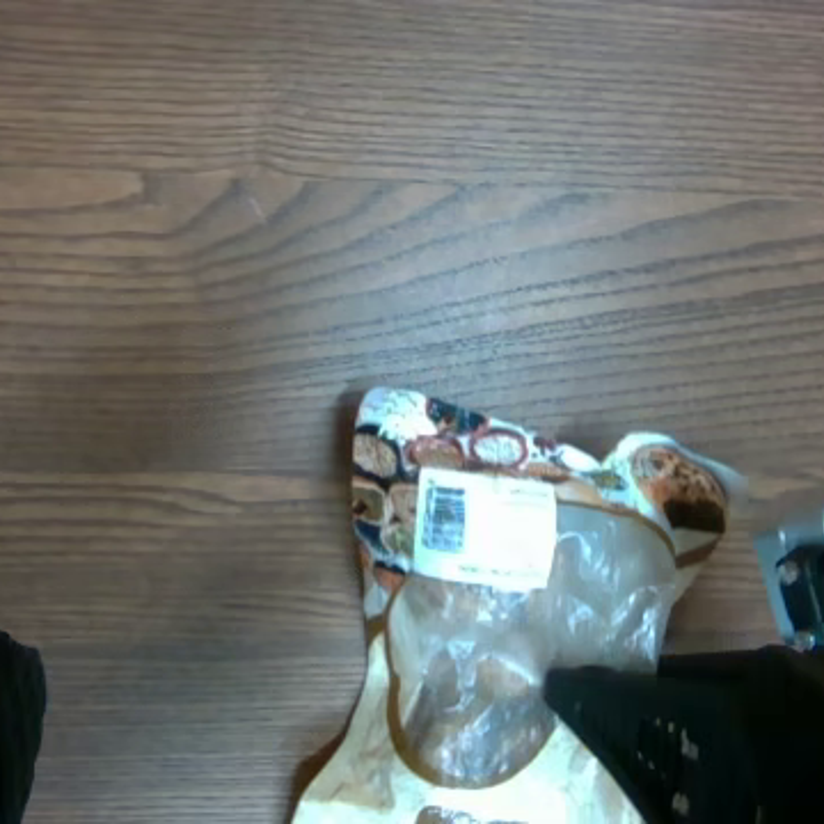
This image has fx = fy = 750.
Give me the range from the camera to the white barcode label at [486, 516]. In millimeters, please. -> It's 267 mm away.
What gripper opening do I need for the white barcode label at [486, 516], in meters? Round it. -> Around 0.05 m across.
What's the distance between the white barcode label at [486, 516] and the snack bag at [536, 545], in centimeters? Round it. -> Looks like 2 cm.
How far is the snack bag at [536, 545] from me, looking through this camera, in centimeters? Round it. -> Depth: 27 cm.
